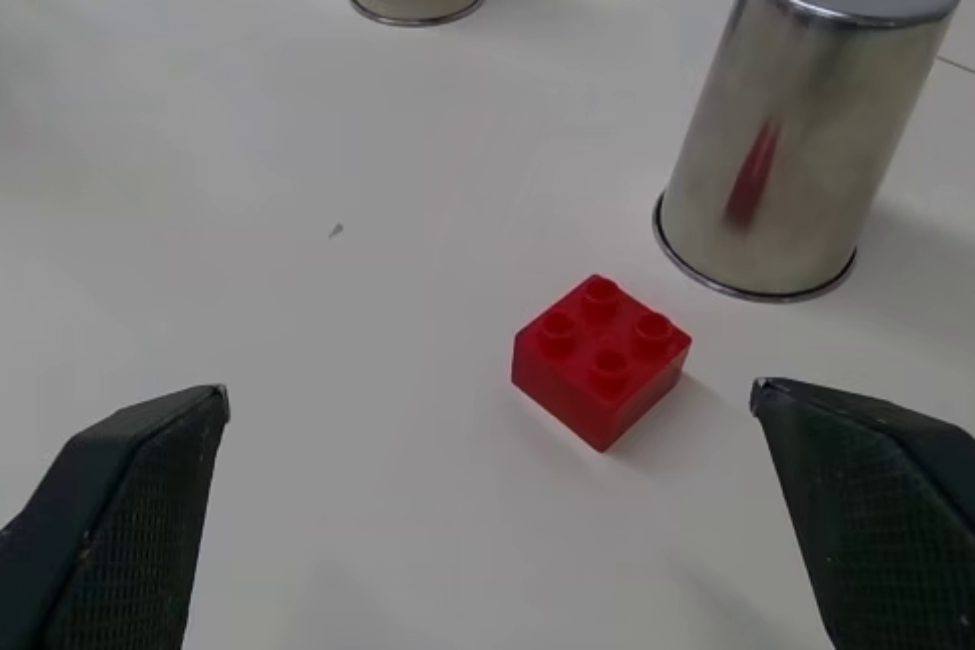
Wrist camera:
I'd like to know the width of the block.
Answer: 0.036 metres
